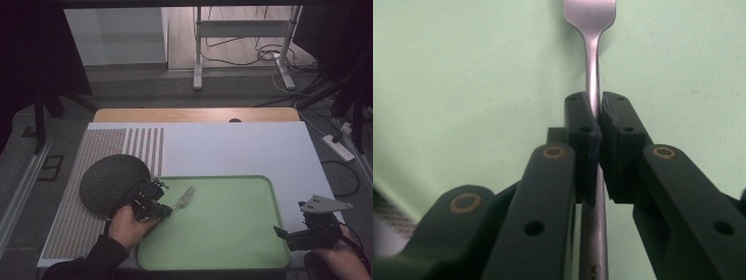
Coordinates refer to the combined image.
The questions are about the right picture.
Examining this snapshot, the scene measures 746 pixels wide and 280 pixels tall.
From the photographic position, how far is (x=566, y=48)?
12.6 centimetres

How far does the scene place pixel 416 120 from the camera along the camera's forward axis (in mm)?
114

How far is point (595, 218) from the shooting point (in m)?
0.092

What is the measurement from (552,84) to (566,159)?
0.191ft

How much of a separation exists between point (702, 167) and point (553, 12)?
112 millimetres

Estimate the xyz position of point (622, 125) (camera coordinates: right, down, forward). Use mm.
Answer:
(21, -5, 84)

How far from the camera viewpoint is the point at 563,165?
0.074 meters

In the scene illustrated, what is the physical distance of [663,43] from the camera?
13.5 centimetres

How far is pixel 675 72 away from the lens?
0.135 meters

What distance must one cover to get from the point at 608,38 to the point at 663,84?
37mm

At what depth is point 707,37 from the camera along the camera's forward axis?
140 mm

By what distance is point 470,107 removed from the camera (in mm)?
118

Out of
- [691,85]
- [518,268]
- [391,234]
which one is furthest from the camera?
[691,85]

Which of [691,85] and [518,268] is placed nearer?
[518,268]

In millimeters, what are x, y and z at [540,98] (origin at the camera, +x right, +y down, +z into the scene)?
(-9, -20, 123)

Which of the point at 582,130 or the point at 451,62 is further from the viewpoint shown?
the point at 451,62

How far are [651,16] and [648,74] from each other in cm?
3.2

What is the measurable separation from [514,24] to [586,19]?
0.036 meters

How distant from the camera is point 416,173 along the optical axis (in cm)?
11.2

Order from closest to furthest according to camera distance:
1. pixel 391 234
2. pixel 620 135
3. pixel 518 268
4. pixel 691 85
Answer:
pixel 518 268 < pixel 620 135 < pixel 391 234 < pixel 691 85

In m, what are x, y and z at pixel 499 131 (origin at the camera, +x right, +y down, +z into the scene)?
(-0.027, -0.004, 0.120)

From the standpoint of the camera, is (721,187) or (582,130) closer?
(582,130)

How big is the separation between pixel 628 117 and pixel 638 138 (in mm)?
11
